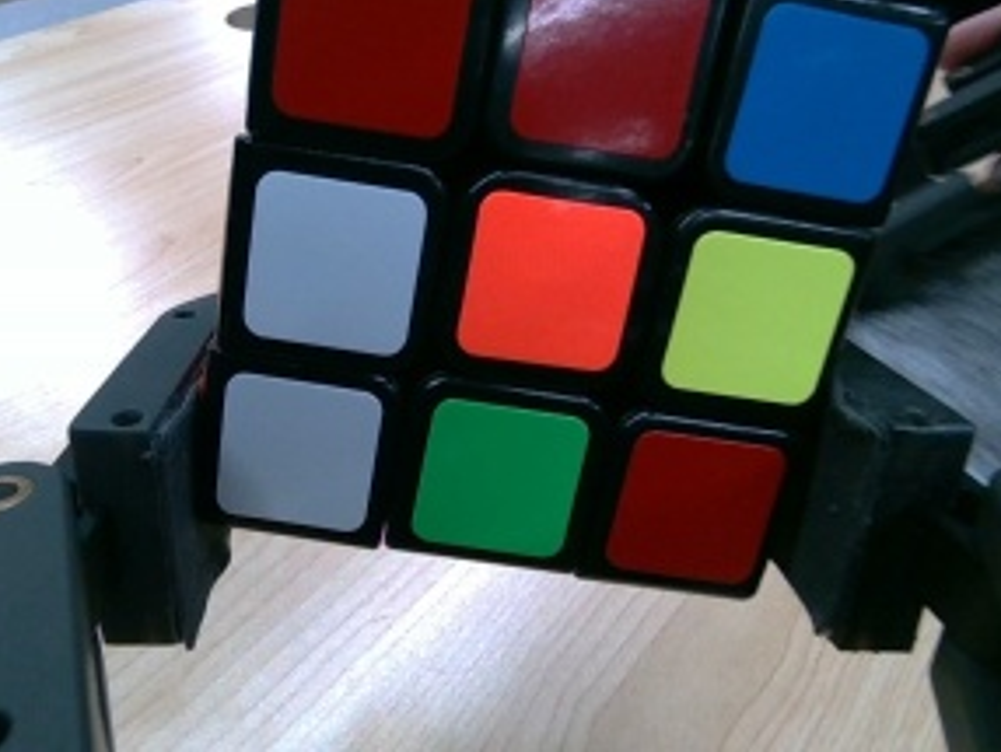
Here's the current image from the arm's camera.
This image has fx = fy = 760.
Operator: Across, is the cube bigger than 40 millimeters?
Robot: no
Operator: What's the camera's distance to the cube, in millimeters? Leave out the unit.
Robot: 77
